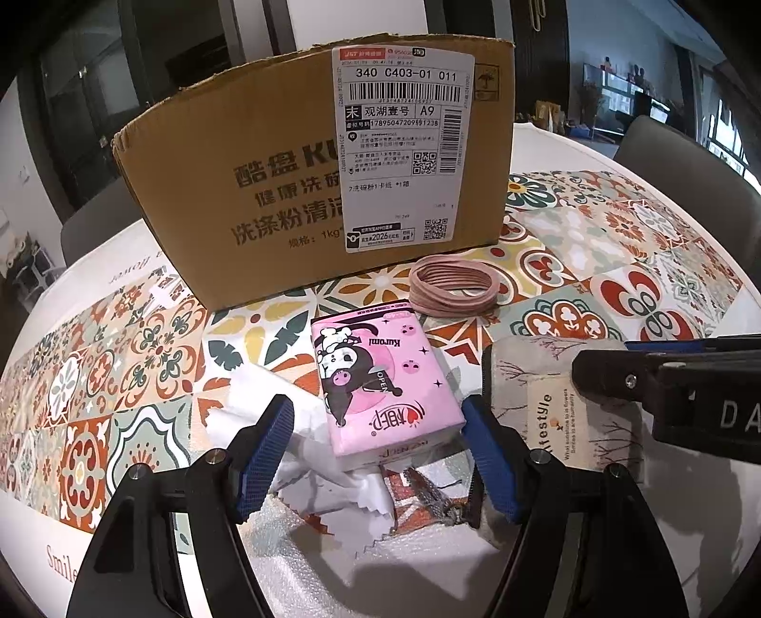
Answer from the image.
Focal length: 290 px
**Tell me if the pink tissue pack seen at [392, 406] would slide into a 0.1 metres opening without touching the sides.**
Yes.

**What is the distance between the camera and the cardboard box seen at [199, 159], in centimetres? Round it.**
11 centimetres, roughly.

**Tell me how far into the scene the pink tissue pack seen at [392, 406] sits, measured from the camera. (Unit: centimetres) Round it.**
Looks like 10 centimetres.

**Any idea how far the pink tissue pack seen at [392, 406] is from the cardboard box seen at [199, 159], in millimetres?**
About 149 millimetres, straight-line.

